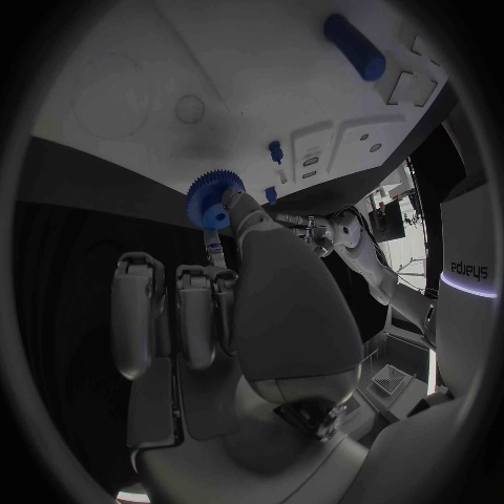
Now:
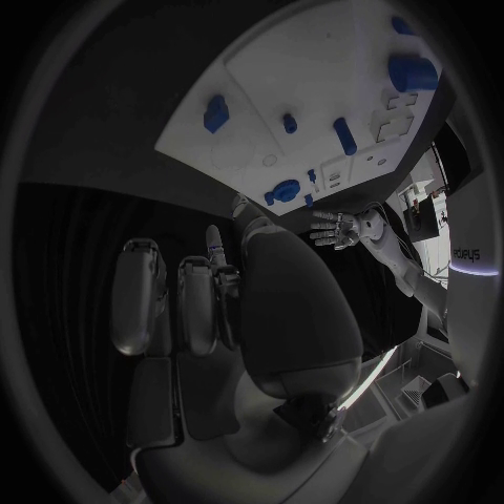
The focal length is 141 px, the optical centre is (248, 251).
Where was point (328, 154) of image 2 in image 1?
[307, 116]
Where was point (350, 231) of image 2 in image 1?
[322, 239]
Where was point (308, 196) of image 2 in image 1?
[270, 190]
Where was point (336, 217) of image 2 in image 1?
[306, 222]
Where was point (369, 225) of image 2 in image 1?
[346, 231]
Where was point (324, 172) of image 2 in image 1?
[297, 149]
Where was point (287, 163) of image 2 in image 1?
[228, 120]
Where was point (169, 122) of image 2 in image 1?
out of view
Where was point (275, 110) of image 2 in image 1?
out of view
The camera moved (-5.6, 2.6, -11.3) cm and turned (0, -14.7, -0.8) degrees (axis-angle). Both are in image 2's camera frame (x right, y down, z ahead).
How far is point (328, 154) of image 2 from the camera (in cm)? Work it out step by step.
In image 1: (307, 116)
Lens distortion: too large to triangulate
Depth ~ 20.5 cm
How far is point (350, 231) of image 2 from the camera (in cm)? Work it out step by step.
In image 1: (322, 239)
Lens distortion: too large to triangulate
Depth ~ 41.5 cm
